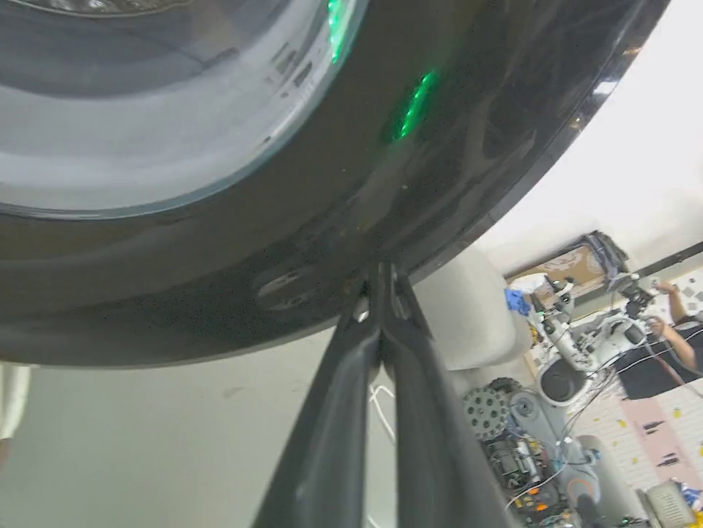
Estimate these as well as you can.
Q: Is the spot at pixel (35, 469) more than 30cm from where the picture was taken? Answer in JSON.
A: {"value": true}
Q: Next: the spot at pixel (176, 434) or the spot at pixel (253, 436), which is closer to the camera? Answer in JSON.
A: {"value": "spot at pixel (176, 434)"}
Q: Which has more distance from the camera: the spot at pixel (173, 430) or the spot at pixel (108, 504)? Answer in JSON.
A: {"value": "spot at pixel (173, 430)"}
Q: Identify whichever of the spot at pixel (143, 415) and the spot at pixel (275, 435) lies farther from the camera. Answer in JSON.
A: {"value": "spot at pixel (275, 435)"}
